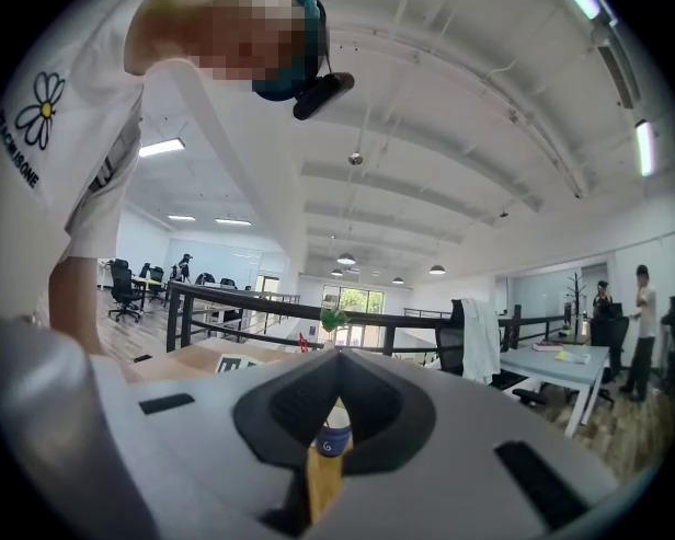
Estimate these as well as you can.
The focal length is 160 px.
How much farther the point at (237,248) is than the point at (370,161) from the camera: 2.97 m.
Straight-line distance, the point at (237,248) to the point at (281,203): 4.13 m.
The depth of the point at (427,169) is 2.76 m.
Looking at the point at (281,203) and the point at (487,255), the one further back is the point at (487,255).
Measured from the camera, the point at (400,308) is 7.45 m away.
